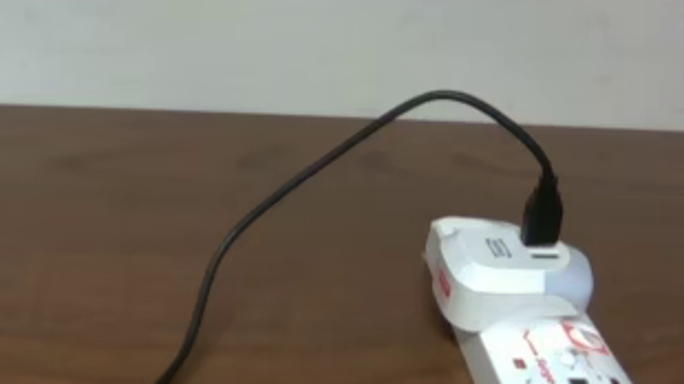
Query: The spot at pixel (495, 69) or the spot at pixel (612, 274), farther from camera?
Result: spot at pixel (495, 69)
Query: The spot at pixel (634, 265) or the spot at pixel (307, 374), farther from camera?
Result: spot at pixel (634, 265)
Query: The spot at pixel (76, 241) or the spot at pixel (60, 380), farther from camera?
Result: spot at pixel (76, 241)
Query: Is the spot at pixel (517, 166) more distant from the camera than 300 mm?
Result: Yes
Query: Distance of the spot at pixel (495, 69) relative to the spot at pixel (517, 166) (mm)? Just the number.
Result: 101
